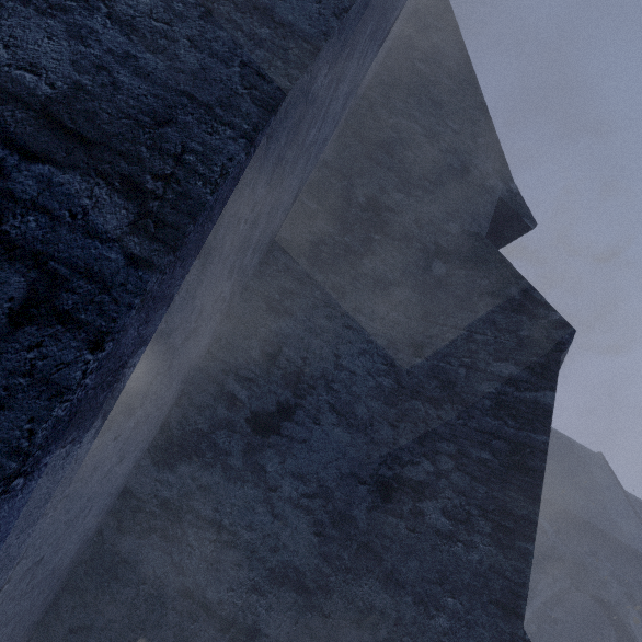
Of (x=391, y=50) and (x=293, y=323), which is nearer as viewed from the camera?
(x=293, y=323)

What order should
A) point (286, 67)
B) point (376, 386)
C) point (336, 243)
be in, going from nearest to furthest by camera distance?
point (286, 67) → point (376, 386) → point (336, 243)

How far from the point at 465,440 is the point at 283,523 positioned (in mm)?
1858

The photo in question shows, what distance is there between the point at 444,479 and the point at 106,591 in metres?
2.91

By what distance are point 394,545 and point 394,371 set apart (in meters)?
1.63

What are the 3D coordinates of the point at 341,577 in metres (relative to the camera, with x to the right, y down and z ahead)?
(0.18, 2.25, 3.06)

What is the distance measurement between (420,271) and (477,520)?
2.70 meters

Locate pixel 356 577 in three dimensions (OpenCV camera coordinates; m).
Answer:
(0.31, 2.22, 3.03)

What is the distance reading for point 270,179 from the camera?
1915 millimetres

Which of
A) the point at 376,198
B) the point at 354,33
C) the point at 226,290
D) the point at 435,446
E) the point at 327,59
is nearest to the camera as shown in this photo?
the point at 327,59

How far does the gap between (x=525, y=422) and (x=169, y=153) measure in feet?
11.6

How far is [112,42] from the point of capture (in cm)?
121

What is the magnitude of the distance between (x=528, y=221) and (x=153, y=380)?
5466 mm

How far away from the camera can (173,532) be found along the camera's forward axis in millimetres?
2899

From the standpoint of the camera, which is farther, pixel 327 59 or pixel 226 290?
pixel 226 290

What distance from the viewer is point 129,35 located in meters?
1.23

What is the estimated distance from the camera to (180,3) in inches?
52.6

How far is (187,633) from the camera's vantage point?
274cm

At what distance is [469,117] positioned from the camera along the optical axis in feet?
17.9

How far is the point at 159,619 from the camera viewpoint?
2717 millimetres

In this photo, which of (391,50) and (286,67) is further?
(391,50)

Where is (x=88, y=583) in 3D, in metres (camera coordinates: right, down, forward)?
(-1.78, 2.01, 2.66)

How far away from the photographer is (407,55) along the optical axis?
5476mm
